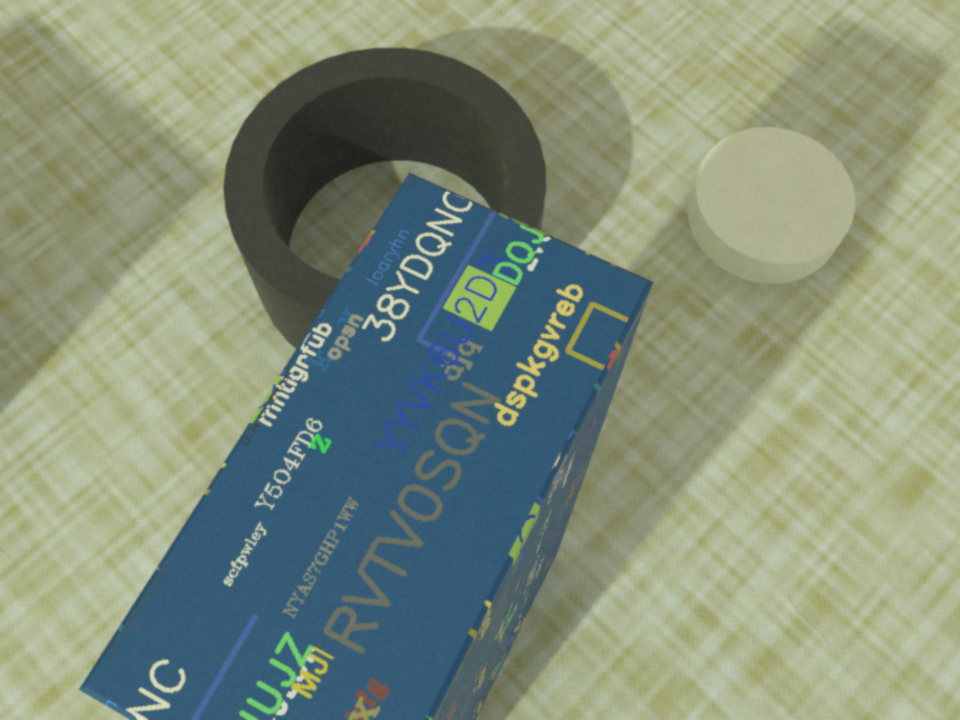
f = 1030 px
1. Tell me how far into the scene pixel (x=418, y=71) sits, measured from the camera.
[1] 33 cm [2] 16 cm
1
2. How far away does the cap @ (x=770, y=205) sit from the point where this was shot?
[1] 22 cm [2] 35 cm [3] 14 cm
2
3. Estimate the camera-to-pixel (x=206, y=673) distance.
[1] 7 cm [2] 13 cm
2
